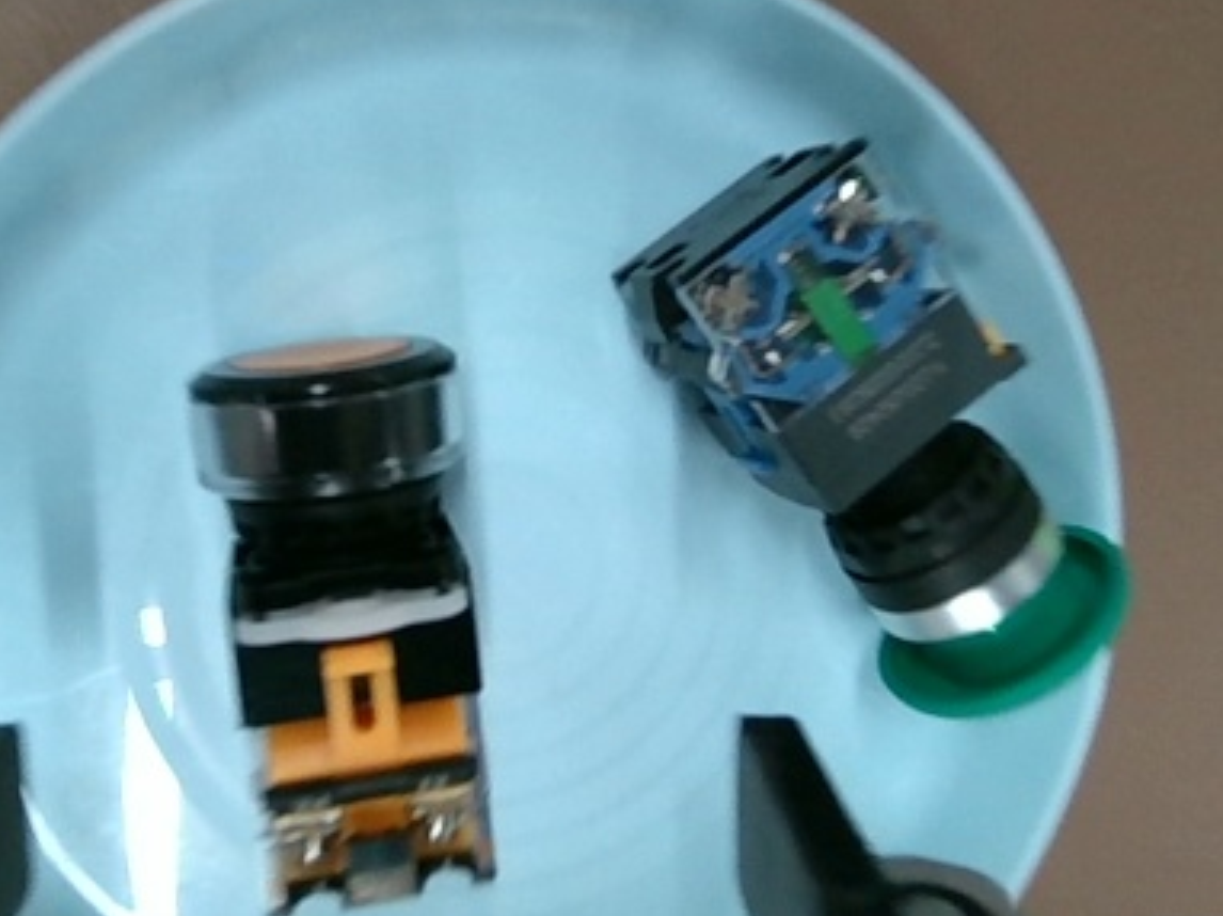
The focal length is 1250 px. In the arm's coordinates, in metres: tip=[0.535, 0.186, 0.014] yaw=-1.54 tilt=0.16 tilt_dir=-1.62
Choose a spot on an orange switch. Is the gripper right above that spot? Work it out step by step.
Orange switch: pixel (344, 603)
Spot straight below the gripper: (387, 748)
Gap right in the picture ≈ -0.006 m
Gap up in the picture ≈ 0.024 m
Picture right, in the arm's axes = (cos(yaw), sin(yaw)) = (cos(-1.54), sin(-1.54)) = (0.031, -1.000)
Picture up, in the arm's axes = (-sin(yaw), cos(yaw)) = (1.000, 0.031)
Move = gap right · picture right + gap up · picture up = -0.006 · (0.031, -1.000) + 0.024 · (1.000, 0.031) = (0.024, 0.007) m
Goal = tip + move = (0.535, 0.186) + (0.024, 0.007) = (0.559, 0.193) m
Length of the move = √(0.024² + 0.007²) = 0.025 m
Lined up (within 0.02 m)? 0.025 ≥ 0.02, so no
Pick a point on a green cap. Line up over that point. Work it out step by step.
Green cap: pixel (1029, 645)
Spot straight below the gripper: (387, 748)
Gap right in the picture ≈ 0.090 m
Gap up in the picture ≈ 0.008 m
Picture right, in the arm's axes = (cos(yaw), sin(yaw)) = (cos(-1.54), sin(-1.54)) = (0.031, -1.000)
Picture up, in the arm's axes = (-sin(yaw), cos(yaw)) = (1.000, 0.031)
Move = gap right · picture right + gap up · picture up = 0.090 · (0.031, -1.000) + 0.008 · (1.000, 0.031) = (0.011, -0.090) m
Goal = tip + move = (0.535, 0.186) + (0.011, -0.090) = (0.546, 0.096) m
Length of the move = √(0.011² + (-0.090)²) = 0.091 m
Lined up to begin with (within 0.02 m)? 0.091 ≥ 0.02, so no
